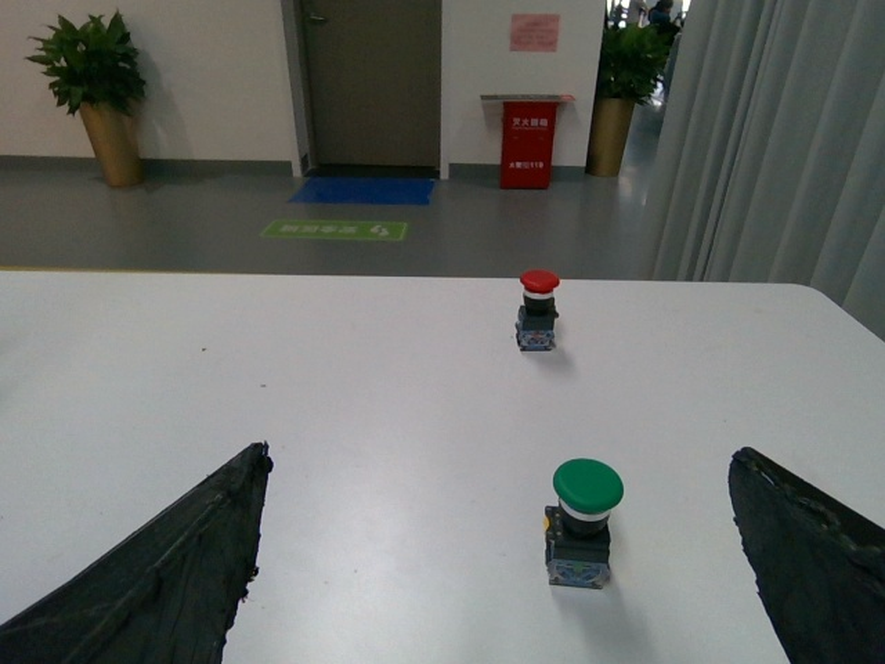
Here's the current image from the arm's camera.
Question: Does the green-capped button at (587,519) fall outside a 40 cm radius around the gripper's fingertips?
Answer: No

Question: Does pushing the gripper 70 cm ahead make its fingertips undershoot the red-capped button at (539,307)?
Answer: No

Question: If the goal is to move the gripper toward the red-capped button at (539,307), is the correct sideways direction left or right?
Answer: Right

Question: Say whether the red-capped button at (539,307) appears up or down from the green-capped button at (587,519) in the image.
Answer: Up

